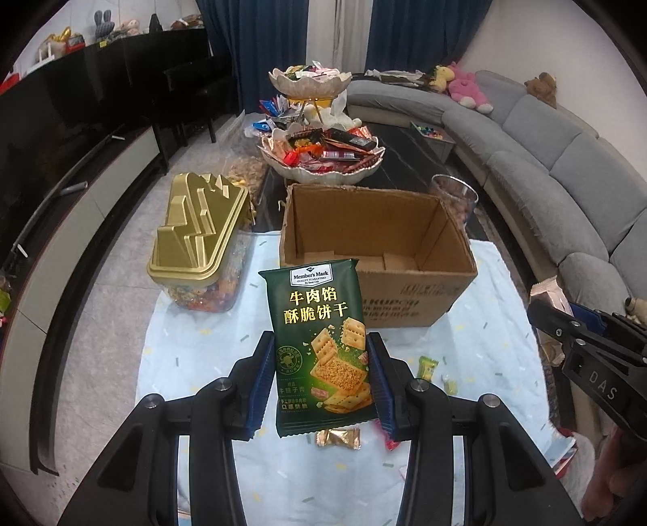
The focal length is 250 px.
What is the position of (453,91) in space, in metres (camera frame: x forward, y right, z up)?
(1.566, 1.212, 1.680)

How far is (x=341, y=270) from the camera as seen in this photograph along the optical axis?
120mm

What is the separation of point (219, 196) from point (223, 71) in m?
2.270

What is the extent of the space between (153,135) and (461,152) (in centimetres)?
199.6

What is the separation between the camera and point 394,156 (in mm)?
722

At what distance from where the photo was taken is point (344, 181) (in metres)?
0.464

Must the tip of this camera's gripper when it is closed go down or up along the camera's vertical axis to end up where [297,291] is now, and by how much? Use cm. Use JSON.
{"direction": "up", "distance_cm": 2.7}

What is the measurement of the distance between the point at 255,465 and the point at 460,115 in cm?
200.6

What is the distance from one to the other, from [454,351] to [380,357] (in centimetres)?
33.2

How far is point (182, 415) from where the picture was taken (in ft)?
0.203

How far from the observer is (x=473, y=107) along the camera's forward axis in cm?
145.9

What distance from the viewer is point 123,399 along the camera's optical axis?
59.3 centimetres

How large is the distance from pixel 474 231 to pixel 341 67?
230.8 centimetres

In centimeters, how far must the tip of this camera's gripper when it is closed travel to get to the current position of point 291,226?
22.1

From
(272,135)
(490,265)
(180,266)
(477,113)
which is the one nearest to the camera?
(180,266)

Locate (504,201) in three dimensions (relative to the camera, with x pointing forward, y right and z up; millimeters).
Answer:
(960, 928, 369)

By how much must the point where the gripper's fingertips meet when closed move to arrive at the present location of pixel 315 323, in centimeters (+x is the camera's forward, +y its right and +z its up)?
(-1.8, -0.2, 1.2)

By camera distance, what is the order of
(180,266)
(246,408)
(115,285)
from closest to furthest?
(246,408) → (180,266) → (115,285)

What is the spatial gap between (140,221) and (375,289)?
1.386m

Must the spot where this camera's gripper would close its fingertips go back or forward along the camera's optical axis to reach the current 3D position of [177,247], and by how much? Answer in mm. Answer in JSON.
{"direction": "forward", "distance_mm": 148}

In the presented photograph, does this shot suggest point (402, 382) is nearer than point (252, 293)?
Yes

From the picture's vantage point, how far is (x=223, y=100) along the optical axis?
5.377 ft

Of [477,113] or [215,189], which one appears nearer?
[215,189]

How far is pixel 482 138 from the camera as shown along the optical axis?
3.425 feet

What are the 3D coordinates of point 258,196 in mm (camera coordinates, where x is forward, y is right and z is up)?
(556, -146, 186)

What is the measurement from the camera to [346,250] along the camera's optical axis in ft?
1.422

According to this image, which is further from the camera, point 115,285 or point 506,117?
point 506,117
